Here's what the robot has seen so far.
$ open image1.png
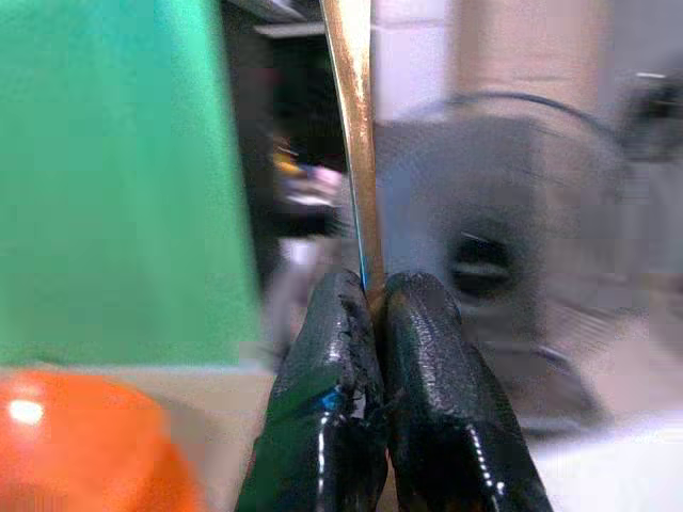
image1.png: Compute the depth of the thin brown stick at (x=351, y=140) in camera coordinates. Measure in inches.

around 4 in

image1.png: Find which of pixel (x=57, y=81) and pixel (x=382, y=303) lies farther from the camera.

pixel (x=57, y=81)

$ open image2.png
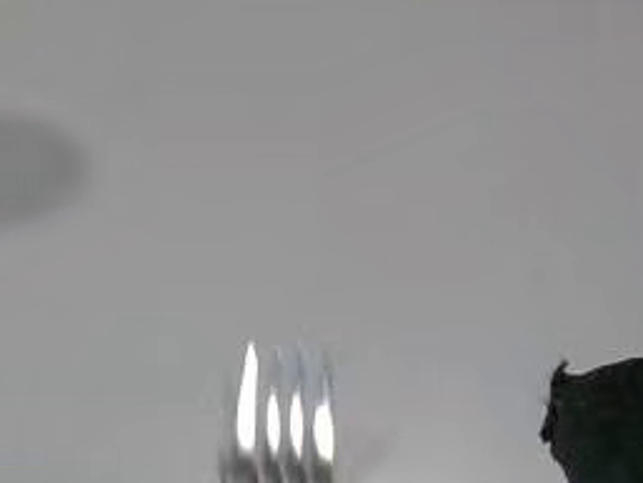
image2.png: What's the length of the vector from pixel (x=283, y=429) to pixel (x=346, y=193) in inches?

around 5 in

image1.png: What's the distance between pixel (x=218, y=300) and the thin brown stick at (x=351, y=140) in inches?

around 14 in

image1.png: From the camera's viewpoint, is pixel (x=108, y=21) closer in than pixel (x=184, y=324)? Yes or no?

yes

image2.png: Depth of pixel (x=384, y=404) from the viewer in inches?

around 11 in

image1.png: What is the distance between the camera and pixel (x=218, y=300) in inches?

around 17 in

